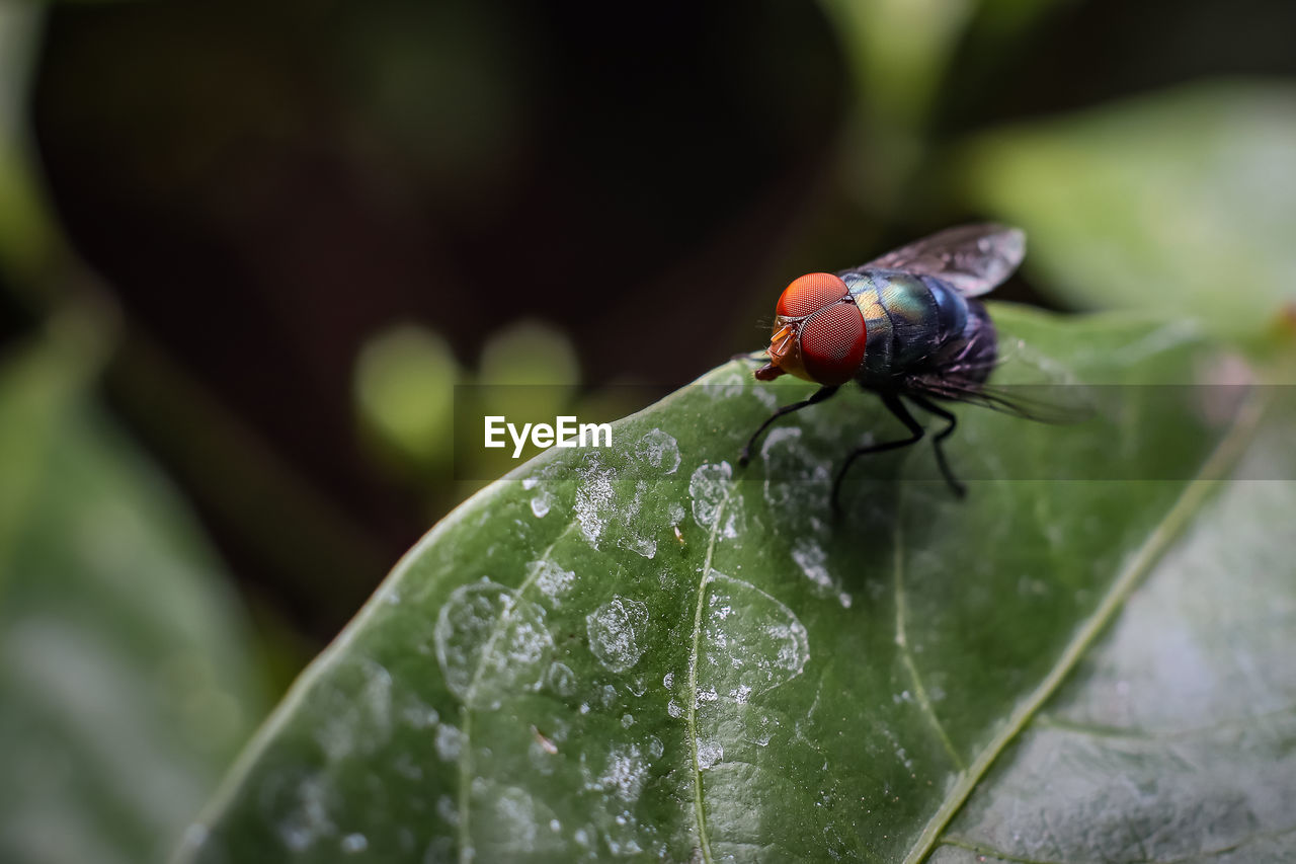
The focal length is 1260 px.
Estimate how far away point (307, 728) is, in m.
0.033
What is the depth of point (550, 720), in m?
0.034
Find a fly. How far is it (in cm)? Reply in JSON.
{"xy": [902, 336], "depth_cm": 4.1}
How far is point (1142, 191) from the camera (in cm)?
6.1
